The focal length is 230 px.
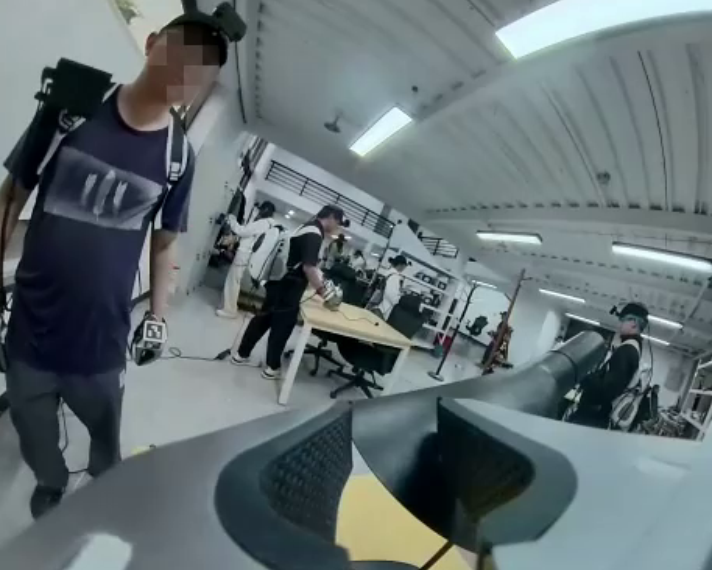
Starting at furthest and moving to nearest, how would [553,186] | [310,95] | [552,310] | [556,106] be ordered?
[552,310] > [310,95] > [553,186] > [556,106]

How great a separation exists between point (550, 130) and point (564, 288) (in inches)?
157.23

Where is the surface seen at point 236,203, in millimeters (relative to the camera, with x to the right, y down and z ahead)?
(-2038, -1362, 3716)

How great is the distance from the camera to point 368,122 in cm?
252.1

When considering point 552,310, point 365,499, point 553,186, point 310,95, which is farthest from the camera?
point 552,310

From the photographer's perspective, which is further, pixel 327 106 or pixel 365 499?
pixel 327 106

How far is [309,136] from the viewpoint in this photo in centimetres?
345.2

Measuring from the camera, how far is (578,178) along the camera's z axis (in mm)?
1590

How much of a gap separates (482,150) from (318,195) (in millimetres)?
4960

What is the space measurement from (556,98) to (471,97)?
64.5 centimetres

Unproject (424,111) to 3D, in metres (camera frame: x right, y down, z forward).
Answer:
(0.597, -1.650, 1.854)

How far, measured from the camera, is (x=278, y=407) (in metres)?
1.64

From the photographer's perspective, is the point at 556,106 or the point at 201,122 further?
the point at 201,122

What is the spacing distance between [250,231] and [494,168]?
302.1 centimetres

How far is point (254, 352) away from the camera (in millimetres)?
2296

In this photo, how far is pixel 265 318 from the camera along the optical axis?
194.1cm

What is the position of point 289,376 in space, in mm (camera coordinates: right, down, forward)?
(-504, 667, 1666)

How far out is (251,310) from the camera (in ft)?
11.24

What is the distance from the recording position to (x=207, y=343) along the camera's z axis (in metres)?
2.08

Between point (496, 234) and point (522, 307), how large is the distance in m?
2.05

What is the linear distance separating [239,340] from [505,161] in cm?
343.8

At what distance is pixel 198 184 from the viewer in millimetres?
2259

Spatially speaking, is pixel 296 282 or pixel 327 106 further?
pixel 327 106
